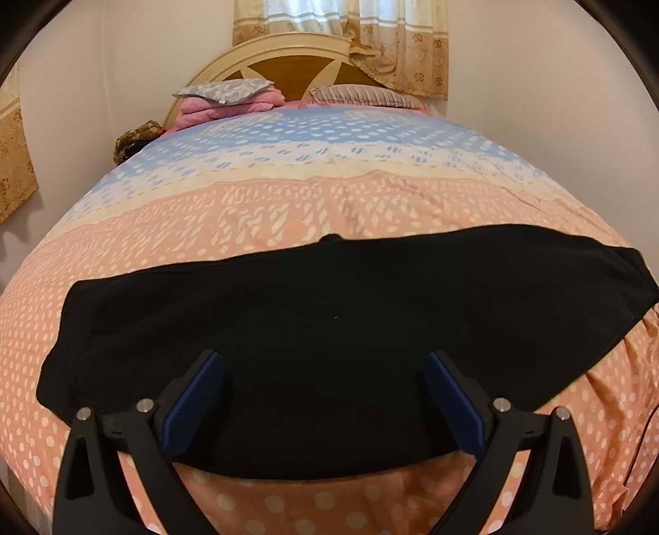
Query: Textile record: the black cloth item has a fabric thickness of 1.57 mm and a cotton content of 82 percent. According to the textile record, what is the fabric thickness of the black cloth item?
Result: It is 1.57 mm.
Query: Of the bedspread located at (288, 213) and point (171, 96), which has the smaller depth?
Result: The bedspread located at (288, 213).
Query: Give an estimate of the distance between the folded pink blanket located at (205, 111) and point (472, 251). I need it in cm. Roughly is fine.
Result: 134cm.
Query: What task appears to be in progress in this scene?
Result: A gripper appears to be handling or folding a dark piece of fabric laid out on a bed.
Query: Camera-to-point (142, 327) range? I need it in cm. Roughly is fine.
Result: 14cm.
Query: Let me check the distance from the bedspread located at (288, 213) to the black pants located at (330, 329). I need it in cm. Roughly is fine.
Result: 17cm.
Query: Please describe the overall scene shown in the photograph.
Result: The photograph shows a bedroom with a bed against pale walls, a curved headboard and patterned curtains behind it. A black cloth item is spread across the patterned bedding, and pillows rest near the headboard. The two jaws of a gripper, with blue pads, extend into the view from the bottom.
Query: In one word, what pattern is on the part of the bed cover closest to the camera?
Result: Dots
